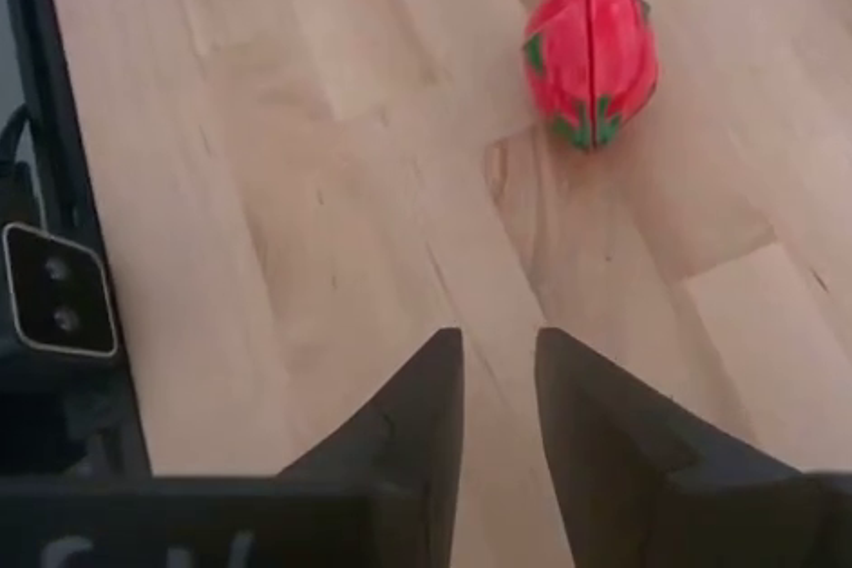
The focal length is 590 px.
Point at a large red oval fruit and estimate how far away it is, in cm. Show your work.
Pixel: (590, 42)
Endpoints: (537, 9), (643, 105)
Apparent size = √((643 - 537)² + (105 - 9)²) = 143 px
True size ≈ 5.0 cm
Depth = focal length · true size / apparent size = 590 · 5.0 / 143 = 20.6 cm
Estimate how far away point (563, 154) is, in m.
0.23
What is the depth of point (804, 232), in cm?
21.7
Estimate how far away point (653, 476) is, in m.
0.06
